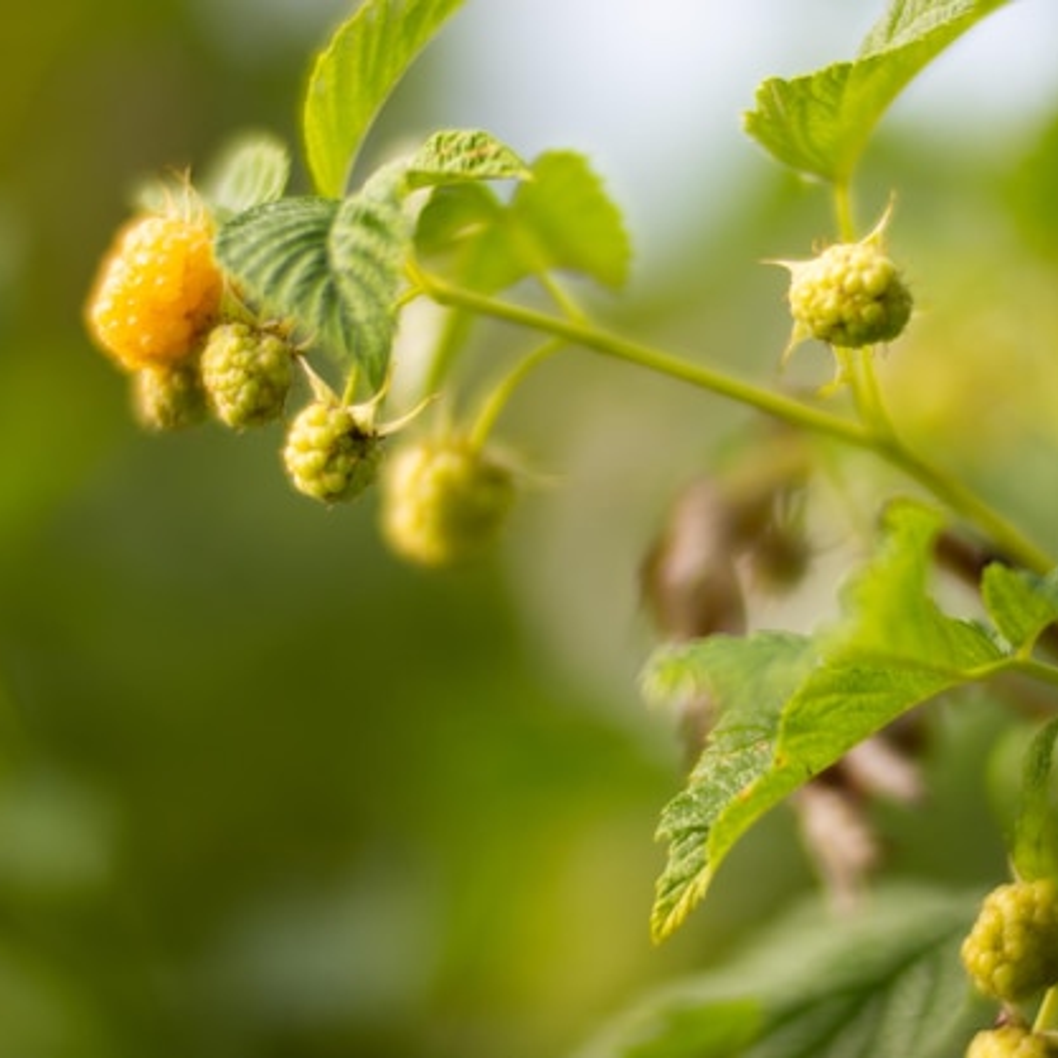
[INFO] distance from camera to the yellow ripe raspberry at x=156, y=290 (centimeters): 34.1
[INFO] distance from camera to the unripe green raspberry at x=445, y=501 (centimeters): 39.4
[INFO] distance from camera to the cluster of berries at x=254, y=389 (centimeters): 33.1
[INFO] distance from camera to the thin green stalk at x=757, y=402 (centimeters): 35.9
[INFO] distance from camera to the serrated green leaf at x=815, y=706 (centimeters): 30.8
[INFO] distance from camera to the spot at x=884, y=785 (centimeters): 42.0
